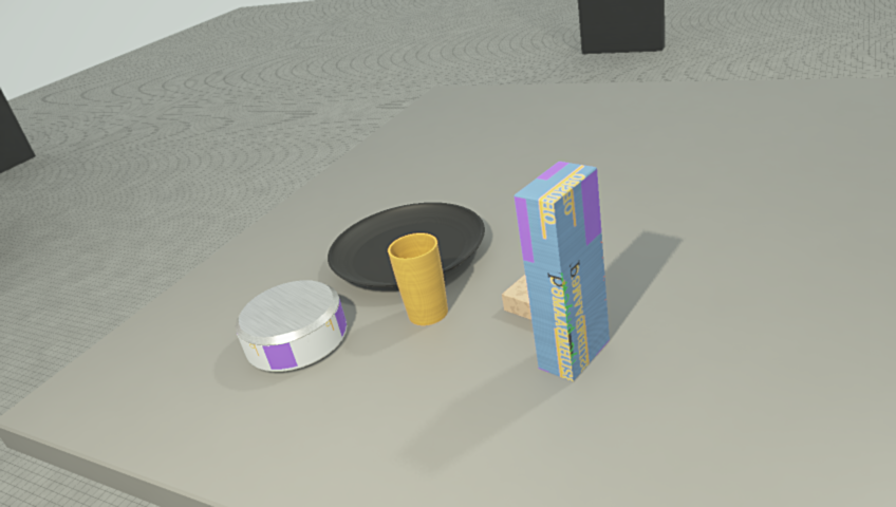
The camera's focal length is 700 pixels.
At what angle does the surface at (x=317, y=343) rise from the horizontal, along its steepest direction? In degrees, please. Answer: 90
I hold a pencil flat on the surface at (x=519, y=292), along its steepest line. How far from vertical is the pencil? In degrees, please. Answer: 89
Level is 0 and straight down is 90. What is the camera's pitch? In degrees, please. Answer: 30
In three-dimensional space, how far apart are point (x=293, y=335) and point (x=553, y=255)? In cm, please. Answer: 21.6
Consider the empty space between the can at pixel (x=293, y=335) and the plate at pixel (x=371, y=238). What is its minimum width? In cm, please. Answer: 2.6
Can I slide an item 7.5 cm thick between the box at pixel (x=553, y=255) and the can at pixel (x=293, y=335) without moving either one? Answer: yes
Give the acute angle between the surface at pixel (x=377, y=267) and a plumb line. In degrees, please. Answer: 90
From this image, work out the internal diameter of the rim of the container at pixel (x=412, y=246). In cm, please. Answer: 3.6
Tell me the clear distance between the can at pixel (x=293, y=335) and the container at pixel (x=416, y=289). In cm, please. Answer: 4.9
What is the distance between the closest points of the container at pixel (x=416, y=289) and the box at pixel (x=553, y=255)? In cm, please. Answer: 10.1
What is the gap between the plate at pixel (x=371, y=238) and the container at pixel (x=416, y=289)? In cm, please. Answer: 1.0
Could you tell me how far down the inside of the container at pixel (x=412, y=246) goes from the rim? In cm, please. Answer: 6.3
